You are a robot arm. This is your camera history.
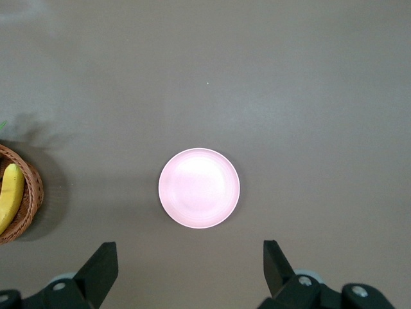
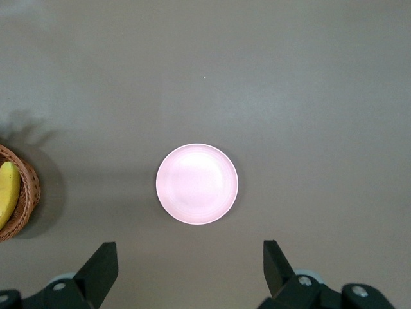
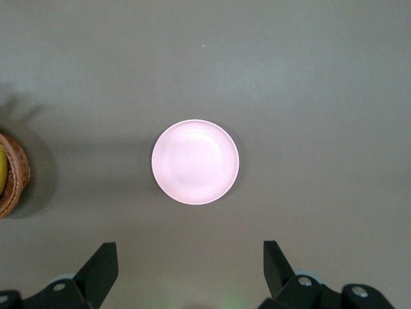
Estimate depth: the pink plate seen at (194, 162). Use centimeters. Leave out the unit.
57.7

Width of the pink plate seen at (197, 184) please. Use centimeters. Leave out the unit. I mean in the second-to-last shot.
19.9

